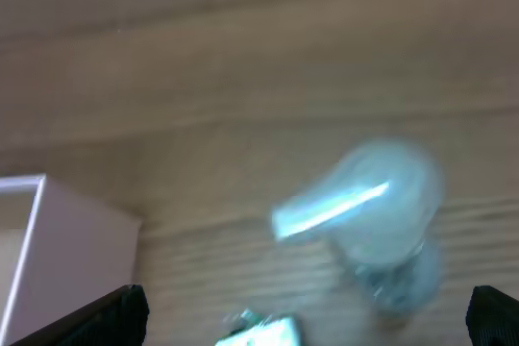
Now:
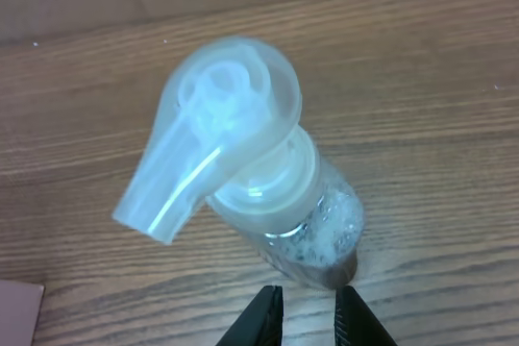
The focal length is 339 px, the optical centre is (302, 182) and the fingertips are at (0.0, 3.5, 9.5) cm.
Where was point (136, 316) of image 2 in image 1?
[214, 245]
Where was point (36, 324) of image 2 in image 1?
[137, 248]
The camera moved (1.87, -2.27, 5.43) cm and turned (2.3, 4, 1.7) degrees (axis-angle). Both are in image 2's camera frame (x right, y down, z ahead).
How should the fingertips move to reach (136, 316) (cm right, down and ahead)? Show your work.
In image 1: (214, 245)
Lens distortion: small
Corrected for the turn = (214, 245) rotated by (-2.3, -4, -1.7) degrees = (190, 264)
Parallax in x = 190 - 136 = 54 px
Pixels from centre = 190 - 302 = -112 px
Depth = (focal length * move right - pixels from centre * move ahead) / parallax = (339 * 1.87 - (-112) * 5.43) / 54 = (633.93 - (-608.16)) / 54 = 1242.09 / 54 = 23.0 cm
Right of the camera: about -11.4 cm
Down from the camera: about 9.2 cm
Offset = (right, down, depth) - fingertips = (-11.4, 9.2, 23.0) - (0.0, 3.5, 9.5) = (-11.4, 5.7, 13.5) cm
Between the fingers? no
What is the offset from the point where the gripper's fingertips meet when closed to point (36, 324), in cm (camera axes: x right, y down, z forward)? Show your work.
In image 1: (137, 248)
Lens distortion: small
Corrected for the turn = (137, 248) rotated by (-2.3, -4, -1.7) degrees = (107, 271)
Parallax in x = 107 - 36 = 71 px
Pixels from centre = 107 - 302 = -195 px
Depth = (focal length * move right - pixels from centre * move ahead) / parallax = (339 * 1.87 - (-195) * 5.43) / 71 = (633.93 - (-1058.85)) / 71 = 1692.78 / 71 = 23.8 cm
Right of the camera: about -18.9 cm
Down from the camera: about 10.1 cm
Offset = (right, down, depth) - fingertips = (-18.9, 10.1, 23.8) - (0.0, 3.5, 9.5) = (-18.9, 6.6, 14.3) cm
Between the fingers? no
